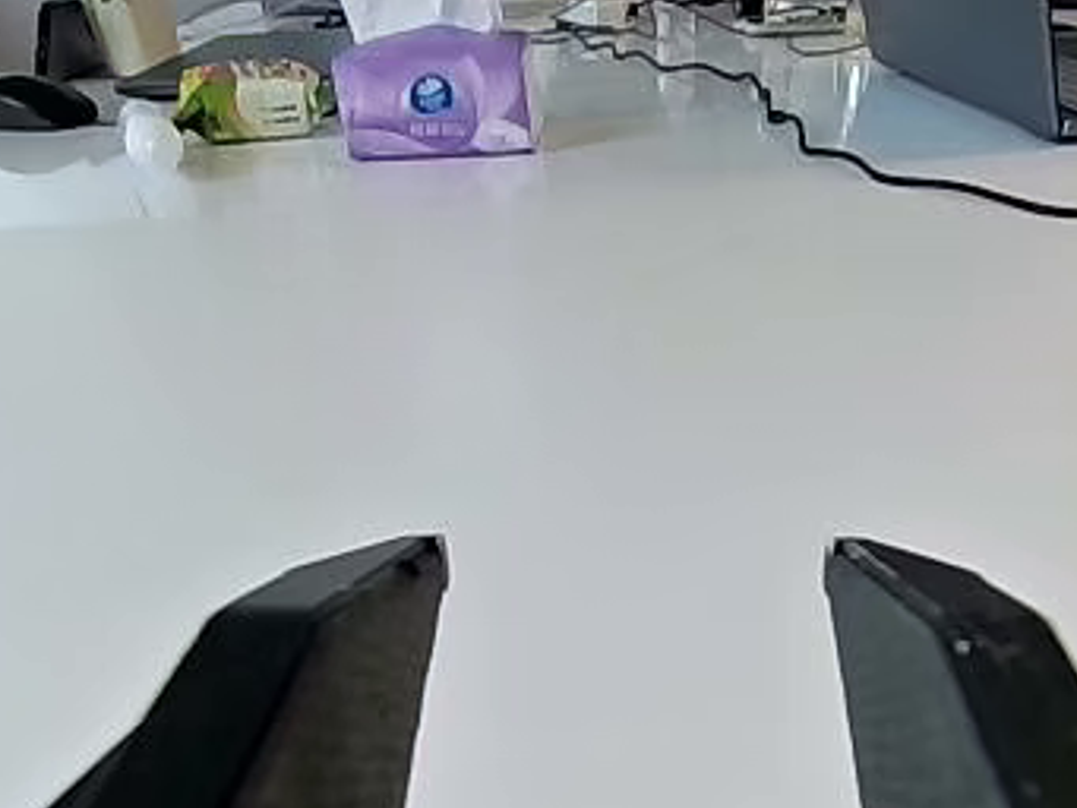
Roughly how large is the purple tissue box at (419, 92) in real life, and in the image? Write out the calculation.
Actual size ≈ 11.5 cm
Edges: (340, 97), (530, 86)
Size in the image = sqrt((530 - 340)^2 + (97 - 86)^2) = 190 px
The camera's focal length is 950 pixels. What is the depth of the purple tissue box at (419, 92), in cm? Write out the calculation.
Depth = focal length * actual size / size in the image = 950 * 11.5 / 190 = 57.5 cm
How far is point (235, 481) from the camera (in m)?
0.297
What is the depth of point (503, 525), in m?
0.270
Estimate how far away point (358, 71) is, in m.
0.577
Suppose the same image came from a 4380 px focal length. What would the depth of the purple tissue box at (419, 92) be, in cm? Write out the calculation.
Depth = focal length * actual size / size in the image = 4380 * 11.5 / 190 = 265.1 cm
